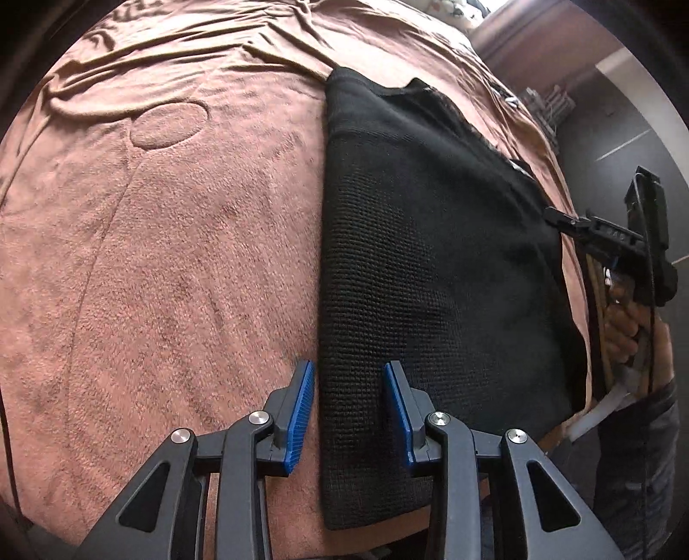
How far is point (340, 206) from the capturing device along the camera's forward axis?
0.424 ft

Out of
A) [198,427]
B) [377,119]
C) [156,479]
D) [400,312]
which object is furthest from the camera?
[377,119]

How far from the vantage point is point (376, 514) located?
94 mm

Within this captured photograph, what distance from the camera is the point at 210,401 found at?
92 mm

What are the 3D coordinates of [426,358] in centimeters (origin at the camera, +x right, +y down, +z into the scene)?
(4.1, 3.1, 12.8)

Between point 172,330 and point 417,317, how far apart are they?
4.55 inches

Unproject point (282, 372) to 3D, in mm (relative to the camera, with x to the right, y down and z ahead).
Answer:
(-28, 33, 110)

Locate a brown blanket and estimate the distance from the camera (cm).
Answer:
(172, 241), 10.3 cm

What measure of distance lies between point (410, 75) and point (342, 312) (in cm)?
37.9

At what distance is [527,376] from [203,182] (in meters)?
0.252

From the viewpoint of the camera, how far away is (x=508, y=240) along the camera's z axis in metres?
0.179

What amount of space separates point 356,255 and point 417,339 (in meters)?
0.051

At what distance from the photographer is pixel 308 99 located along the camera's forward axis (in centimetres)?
16.8

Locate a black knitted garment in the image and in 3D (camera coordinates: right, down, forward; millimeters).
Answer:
(422, 259), at (43, -21, 141)

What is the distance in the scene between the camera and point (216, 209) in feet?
0.380

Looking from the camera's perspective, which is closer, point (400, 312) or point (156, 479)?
point (156, 479)

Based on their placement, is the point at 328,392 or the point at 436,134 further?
the point at 436,134

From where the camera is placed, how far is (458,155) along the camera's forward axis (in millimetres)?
170

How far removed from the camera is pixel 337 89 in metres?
0.155
